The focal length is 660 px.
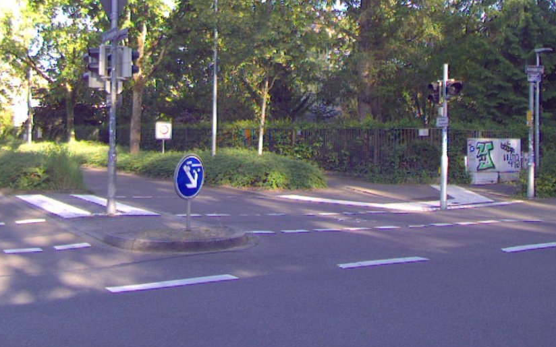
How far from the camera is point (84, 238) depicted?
9519 millimetres

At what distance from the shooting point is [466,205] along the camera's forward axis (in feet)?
53.9

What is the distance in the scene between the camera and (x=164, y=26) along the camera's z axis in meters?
28.4

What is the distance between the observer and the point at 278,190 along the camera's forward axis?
18.9m

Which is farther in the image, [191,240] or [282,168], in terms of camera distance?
[282,168]

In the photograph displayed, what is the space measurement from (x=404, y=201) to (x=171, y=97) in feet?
107

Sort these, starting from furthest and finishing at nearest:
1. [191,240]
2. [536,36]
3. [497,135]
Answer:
[536,36], [497,135], [191,240]

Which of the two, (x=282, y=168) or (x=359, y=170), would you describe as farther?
(x=359, y=170)

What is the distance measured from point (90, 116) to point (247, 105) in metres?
26.0

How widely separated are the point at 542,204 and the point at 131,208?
33.0ft

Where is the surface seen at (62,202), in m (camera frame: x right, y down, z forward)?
(-4.29, 0.56, 13.00)

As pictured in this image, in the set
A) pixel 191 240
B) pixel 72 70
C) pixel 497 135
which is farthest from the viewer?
pixel 72 70

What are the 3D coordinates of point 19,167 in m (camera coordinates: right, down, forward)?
(-6.37, -0.14, 16.00)

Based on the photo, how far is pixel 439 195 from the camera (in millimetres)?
16989

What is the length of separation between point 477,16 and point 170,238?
19.1 meters

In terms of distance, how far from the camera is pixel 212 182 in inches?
844

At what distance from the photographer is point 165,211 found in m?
12.4

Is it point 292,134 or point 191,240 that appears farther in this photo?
point 292,134

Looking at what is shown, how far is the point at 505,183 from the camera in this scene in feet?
68.0

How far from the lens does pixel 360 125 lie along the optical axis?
24127mm

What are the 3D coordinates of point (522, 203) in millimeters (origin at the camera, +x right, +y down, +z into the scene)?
(6008, 686, 16924)

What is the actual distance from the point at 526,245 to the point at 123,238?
19.2 ft

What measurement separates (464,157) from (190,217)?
44.3 feet
